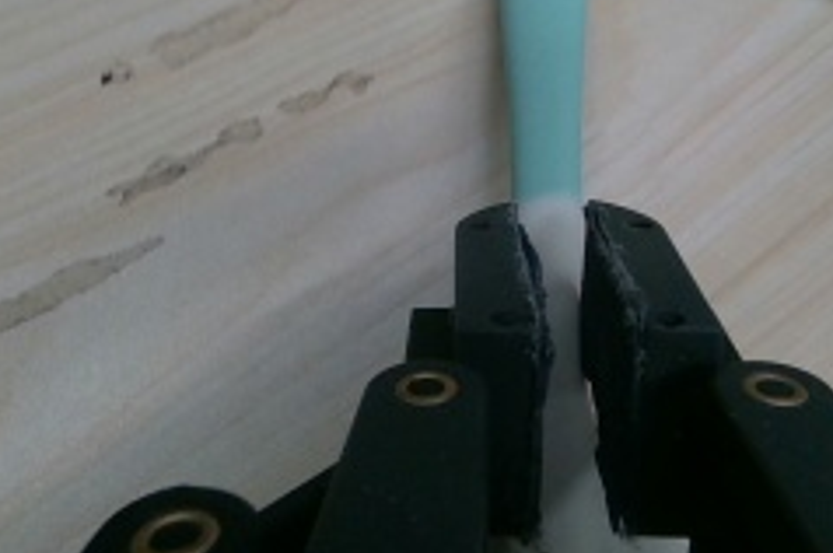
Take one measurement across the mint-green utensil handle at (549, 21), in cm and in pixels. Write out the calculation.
Real span ≈ 1.6 cm
Endpoints: (502, 21), (582, 21)
Span in the image = 582 − 502 = 80 px
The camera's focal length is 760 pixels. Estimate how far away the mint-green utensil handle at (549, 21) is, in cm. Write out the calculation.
Depth = focal length × real span / span in the image = 760 × 1.6 / 80 = 15.2 cm
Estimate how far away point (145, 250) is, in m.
0.13
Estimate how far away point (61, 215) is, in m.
0.13
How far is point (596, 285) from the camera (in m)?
0.09
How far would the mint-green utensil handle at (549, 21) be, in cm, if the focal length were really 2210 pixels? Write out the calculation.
Depth = focal length × real span / span in the image = 2210 × 1.6 / 80 = 44.2 cm
